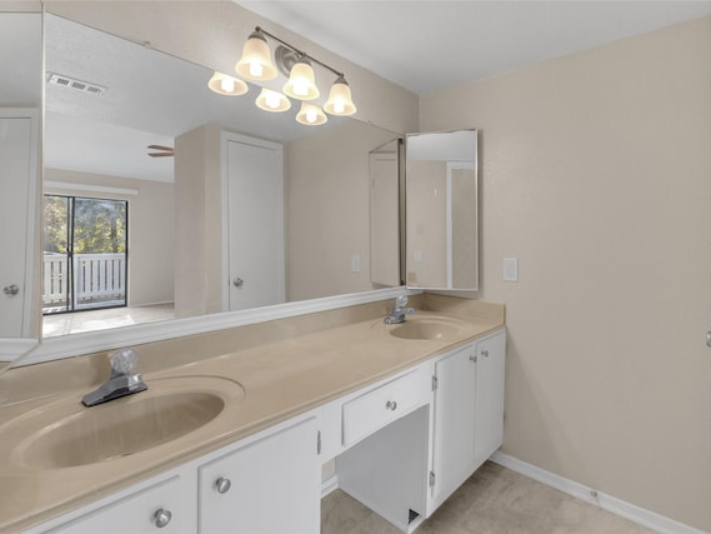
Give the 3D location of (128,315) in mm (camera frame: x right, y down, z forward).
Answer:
(-764, 164, 1236)

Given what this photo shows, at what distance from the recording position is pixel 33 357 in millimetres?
1039

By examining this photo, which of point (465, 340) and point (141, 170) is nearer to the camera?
point (141, 170)

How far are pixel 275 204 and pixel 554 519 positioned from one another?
194cm

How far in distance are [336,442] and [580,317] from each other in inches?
54.5

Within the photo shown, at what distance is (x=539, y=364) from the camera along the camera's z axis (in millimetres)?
1927

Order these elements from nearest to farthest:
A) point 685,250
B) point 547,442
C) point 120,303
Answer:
point 120,303
point 685,250
point 547,442

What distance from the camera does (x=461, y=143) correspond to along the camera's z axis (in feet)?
6.84

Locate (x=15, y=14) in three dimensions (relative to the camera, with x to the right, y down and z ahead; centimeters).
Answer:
(-80, -60, 88)

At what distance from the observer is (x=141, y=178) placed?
129cm

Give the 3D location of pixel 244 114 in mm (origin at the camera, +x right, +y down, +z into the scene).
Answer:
(-457, -630, 1504)

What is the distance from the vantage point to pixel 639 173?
5.22 ft

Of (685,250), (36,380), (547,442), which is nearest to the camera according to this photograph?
(36,380)

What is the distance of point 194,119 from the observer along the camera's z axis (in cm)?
137

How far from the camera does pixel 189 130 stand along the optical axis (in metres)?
1.36

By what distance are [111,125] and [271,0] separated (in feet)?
2.53

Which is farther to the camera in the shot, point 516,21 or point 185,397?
point 516,21

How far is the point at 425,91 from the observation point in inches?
88.8

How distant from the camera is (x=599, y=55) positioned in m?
1.69

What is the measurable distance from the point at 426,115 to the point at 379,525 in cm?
227

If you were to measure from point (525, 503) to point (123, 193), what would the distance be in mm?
2228

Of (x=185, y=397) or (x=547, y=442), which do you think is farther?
(x=547, y=442)

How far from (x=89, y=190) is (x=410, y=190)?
5.26 ft
